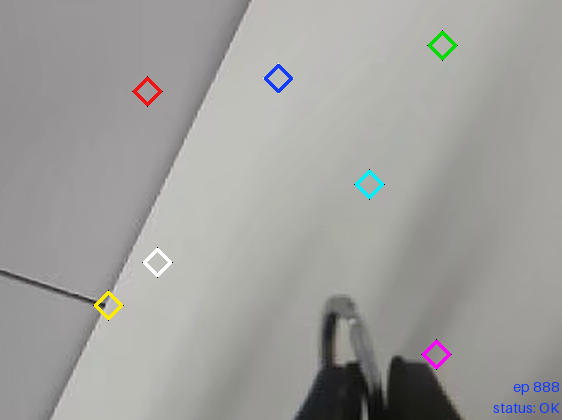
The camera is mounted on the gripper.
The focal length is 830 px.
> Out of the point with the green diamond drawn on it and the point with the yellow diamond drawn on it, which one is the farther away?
From the camera's viewpoint, the farther of the point with the green diamond drawn on it and the point with the yellow diamond drawn on it is the point with the yellow diamond drawn on it.
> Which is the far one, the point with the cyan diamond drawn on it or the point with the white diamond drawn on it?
Looking at the point with the cyan diamond drawn on it and the point with the white diamond drawn on it, the one further back is the point with the white diamond drawn on it.
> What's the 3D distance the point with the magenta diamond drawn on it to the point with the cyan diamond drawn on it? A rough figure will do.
The real-world distance between the point with the magenta diamond drawn on it and the point with the cyan diamond drawn on it is approximately 5 in.
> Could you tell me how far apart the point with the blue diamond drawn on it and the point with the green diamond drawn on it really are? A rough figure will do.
Measured point to point, the point with the blue diamond drawn on it and the point with the green diamond drawn on it are 8 in apart.
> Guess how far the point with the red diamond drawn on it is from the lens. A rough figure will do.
The point with the red diamond drawn on it appears at a camera distance of 28 in.
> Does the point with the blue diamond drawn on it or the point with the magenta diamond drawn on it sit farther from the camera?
Comparing the point with the blue diamond drawn on it with the point with the magenta diamond drawn on it, the object at greater depth is the point with the blue diamond drawn on it.
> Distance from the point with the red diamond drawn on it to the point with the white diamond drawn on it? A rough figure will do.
As the crow flies, the point with the white diamond drawn on it to the point with the red diamond drawn on it is 6 in.
